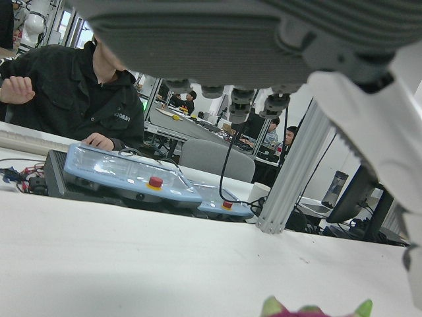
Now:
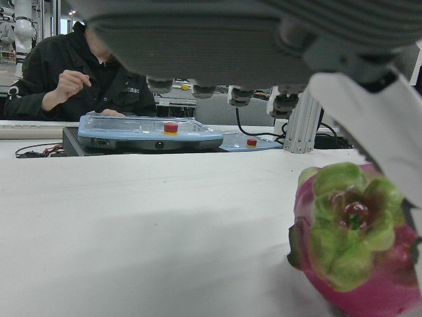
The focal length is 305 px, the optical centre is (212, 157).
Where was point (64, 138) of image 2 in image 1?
[47, 161]
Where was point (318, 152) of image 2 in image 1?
[286, 236]
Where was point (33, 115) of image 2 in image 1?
[20, 120]
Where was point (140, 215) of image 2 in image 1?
[108, 292]
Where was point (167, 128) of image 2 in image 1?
[152, 182]
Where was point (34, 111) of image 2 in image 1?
[23, 117]
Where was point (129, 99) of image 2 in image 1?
[118, 124]
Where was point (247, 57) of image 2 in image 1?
on the gripper
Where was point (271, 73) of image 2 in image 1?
on the gripper
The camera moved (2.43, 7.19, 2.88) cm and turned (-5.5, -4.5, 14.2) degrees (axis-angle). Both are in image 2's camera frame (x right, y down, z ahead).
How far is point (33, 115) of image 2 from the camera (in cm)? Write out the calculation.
In image 1: (20, 120)
Lens distortion: small
With the camera's turn undone = (20, 120) rotated by (5.5, 4.5, -14.2) degrees = (44, 136)
Parallax in y = 136 - 115 = 21 px
Pixels from centre = 136 - 157 = -21 px
Depth = (focal length × move down - pixels from centre × move ahead) / parallax = (305 × 7.19 - (-21) × 2.88) / 21 = (2192.95 - (-60.48)) / 21 = 2253.43 / 21 = 107.3 cm
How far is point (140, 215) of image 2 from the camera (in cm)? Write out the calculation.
In image 1: (108, 292)
Lens distortion: small
With the camera's turn undone = (108, 292) rotated by (5.5, 4.5, -14.2) degrees = (168, 273)
Parallax in y = 273 - 215 = 58 px
Pixels from centre = 273 - 157 = 116 px
Depth = (focal length × move down - pixels from centre × move ahead) / parallax = (305 × 7.19 - 116 × 2.88) / 58 = (2192.95 - 334.08) / 58 = 1858.87 / 58 = 32.0 cm
